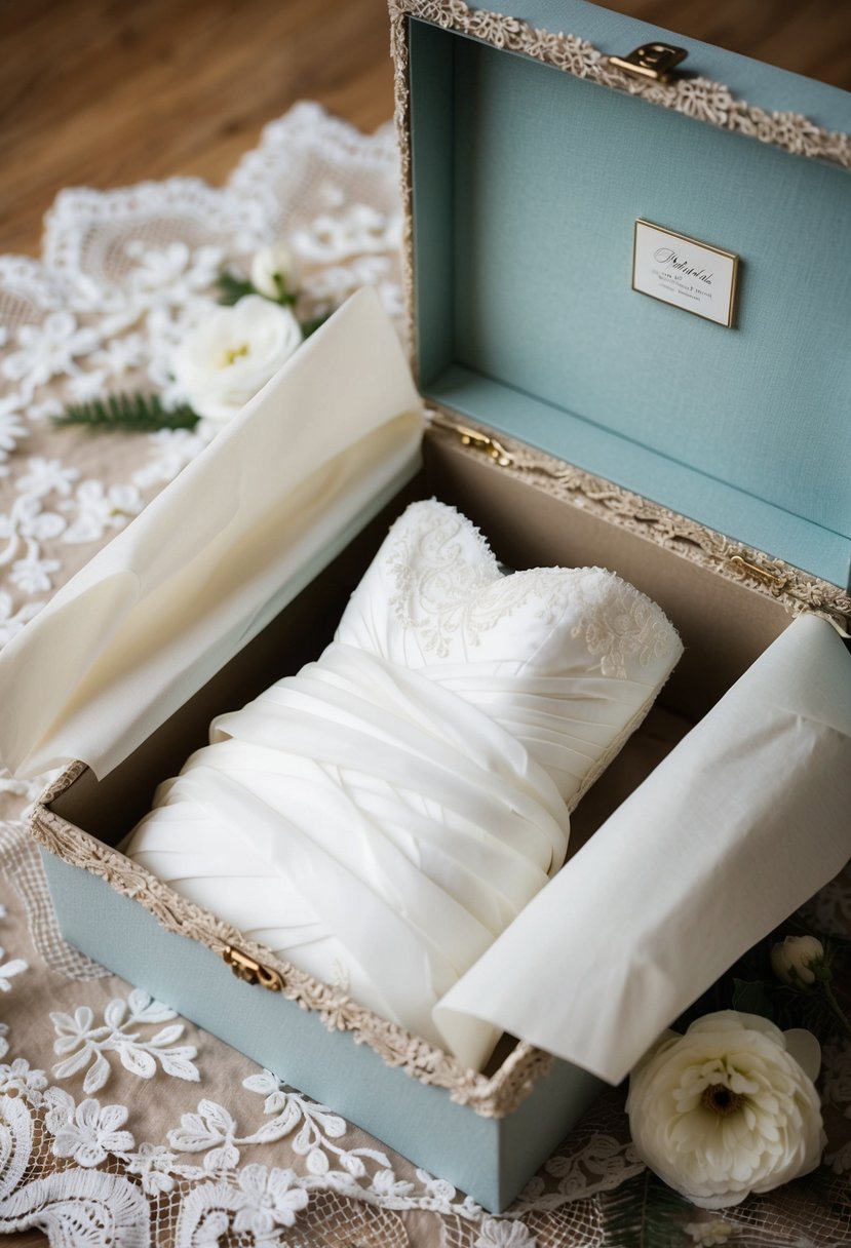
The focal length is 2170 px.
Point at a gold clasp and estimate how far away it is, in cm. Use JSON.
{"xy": [650, 62], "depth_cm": 125.3}
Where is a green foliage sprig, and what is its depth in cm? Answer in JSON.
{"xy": [128, 415], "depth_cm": 172.8}
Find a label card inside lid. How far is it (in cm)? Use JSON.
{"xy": [684, 272], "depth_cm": 137.3}
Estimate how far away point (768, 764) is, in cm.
128.2
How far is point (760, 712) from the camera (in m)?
1.30
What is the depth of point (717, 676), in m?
1.47
